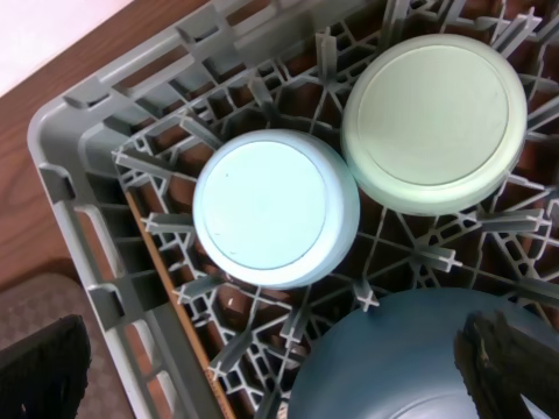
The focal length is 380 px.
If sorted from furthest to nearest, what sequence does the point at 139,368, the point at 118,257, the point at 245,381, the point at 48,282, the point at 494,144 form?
the point at 48,282, the point at 245,381, the point at 118,257, the point at 139,368, the point at 494,144

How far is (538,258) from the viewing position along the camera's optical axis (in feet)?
0.92

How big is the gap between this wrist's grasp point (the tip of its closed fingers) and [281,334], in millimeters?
215

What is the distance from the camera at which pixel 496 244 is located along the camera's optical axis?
28.6 centimetres

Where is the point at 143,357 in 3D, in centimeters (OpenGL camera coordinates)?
(-9.4, -10.3, -25.8)

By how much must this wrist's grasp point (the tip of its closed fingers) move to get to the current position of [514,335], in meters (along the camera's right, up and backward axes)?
(0.052, 0.008, 0.016)

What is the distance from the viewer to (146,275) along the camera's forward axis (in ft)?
1.00

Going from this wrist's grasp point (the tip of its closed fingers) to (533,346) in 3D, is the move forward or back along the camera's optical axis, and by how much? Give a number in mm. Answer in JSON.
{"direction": "back", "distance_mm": 20}

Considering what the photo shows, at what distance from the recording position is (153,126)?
13.22 inches

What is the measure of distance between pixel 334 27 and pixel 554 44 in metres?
0.17

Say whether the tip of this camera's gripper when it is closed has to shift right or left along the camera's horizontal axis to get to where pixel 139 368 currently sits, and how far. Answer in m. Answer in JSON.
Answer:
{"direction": "left", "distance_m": 0.091}

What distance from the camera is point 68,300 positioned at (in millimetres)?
352

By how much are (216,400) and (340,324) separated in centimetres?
14.0

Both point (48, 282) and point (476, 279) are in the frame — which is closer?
point (476, 279)

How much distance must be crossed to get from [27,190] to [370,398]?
37.1 cm

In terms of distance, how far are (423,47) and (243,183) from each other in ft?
0.43

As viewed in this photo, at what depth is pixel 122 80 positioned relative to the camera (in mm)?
286

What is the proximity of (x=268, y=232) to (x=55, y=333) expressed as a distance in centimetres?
15.8

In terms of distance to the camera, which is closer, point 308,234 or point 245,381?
point 308,234

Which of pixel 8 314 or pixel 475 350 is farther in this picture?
pixel 8 314

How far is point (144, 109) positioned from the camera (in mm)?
313

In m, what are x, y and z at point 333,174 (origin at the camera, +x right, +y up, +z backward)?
(0.033, 0.022, -0.231)

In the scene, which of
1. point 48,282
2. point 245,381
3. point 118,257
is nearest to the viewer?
point 118,257

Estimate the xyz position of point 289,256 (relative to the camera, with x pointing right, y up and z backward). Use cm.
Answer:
(0.6, -2.8, -23.0)

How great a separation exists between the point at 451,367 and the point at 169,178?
25.7 centimetres

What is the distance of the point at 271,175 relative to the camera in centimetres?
23.4

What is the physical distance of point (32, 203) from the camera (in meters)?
0.37
